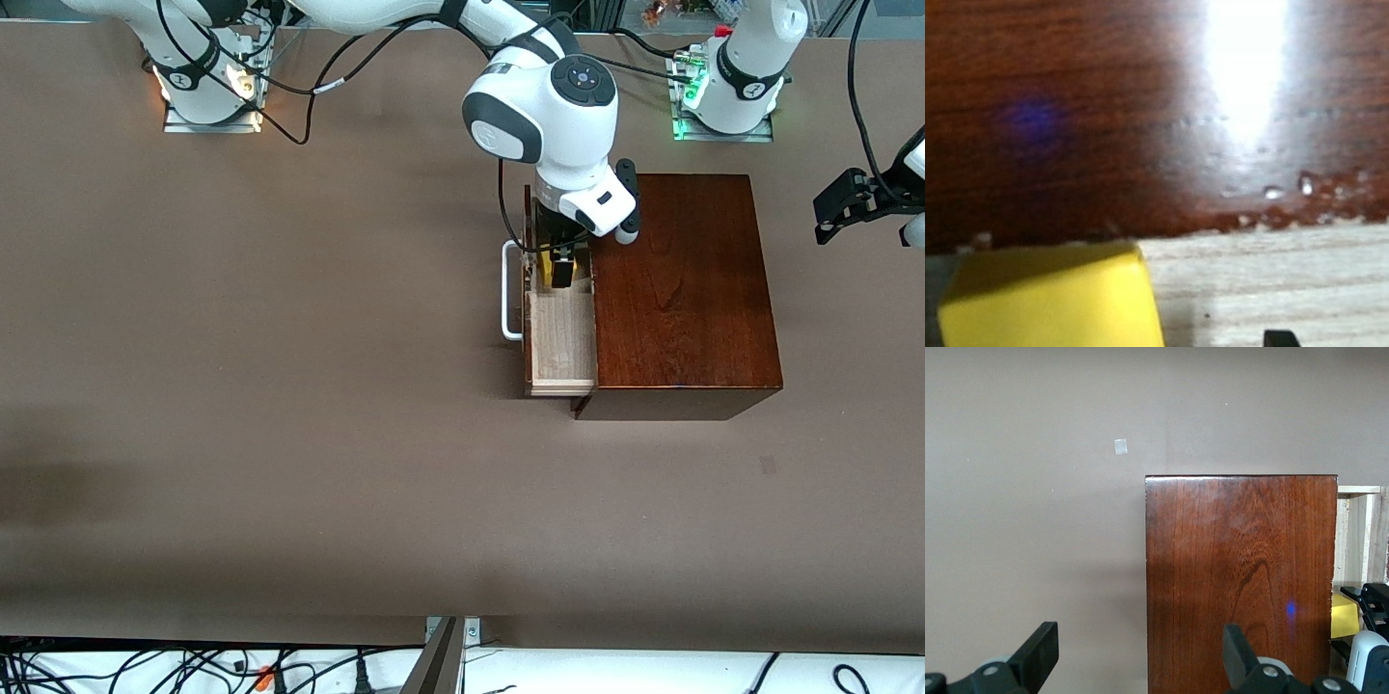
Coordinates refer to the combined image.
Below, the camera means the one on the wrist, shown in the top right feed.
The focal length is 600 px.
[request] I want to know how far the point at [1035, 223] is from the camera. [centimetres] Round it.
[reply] I'd say 10 cm.
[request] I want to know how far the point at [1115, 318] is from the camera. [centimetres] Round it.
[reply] I'd say 14 cm.
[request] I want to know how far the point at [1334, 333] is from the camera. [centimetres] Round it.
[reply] I'd say 21 cm.
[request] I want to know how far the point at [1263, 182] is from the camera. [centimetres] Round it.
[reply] I'd say 10 cm.
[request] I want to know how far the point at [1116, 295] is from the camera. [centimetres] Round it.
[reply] I'd say 14 cm.
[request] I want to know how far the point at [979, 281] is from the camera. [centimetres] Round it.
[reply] I'd say 14 cm.
